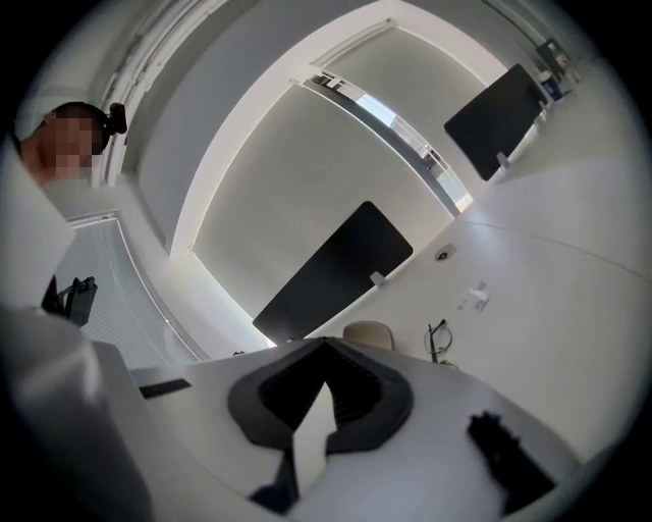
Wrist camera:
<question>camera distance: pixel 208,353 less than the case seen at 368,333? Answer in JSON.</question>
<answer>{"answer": false}</answer>
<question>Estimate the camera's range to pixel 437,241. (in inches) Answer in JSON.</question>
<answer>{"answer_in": 17.3}</answer>
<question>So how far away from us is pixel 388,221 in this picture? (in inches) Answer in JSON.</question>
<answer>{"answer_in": 18.4}</answer>
